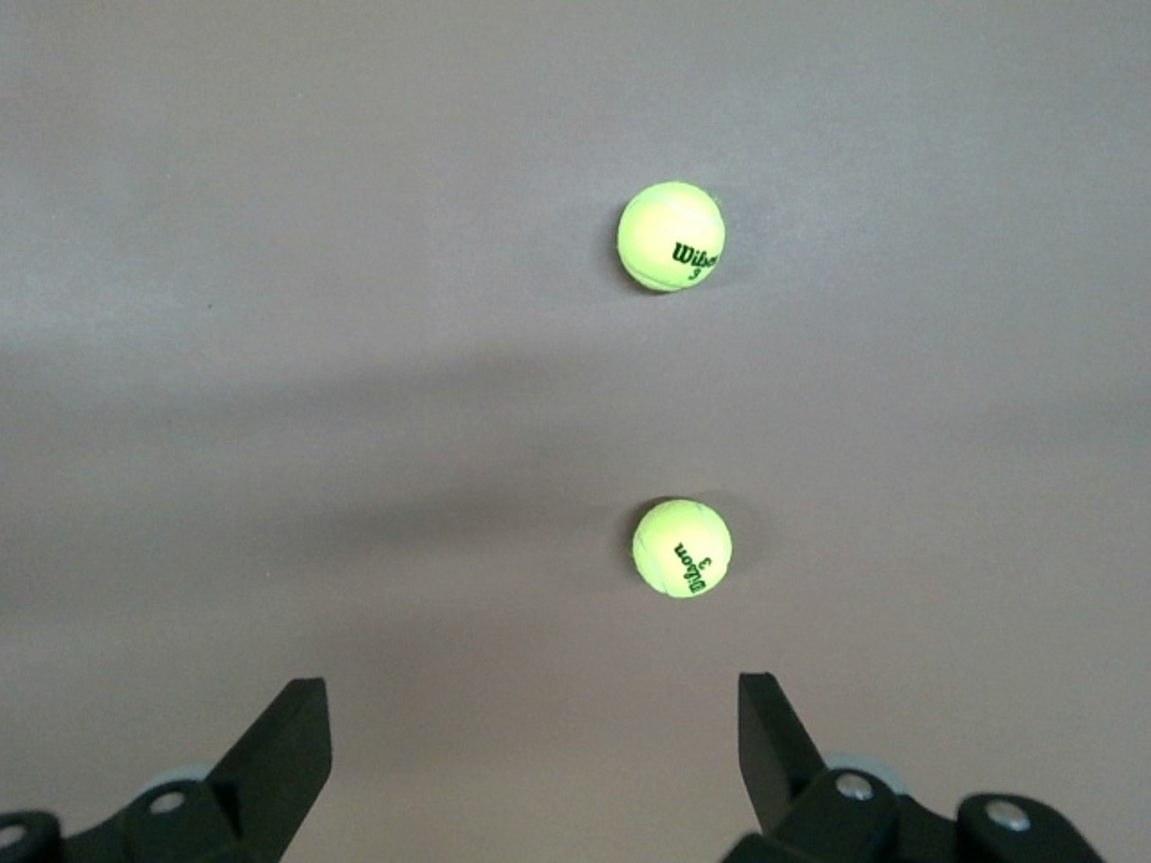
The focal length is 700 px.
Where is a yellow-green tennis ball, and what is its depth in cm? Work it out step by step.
Position in the image: (669, 241)
Endpoints: (670, 182), (670, 290)
Size in pixels = 290 - 182 = 108 px
Real size: about 6.5 cm
Depth = focal length * real size / size in pixels = 700 * 6.5 / 108 = 42.1 cm
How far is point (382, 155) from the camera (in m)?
0.468
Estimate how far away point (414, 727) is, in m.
0.557
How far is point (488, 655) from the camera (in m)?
0.543
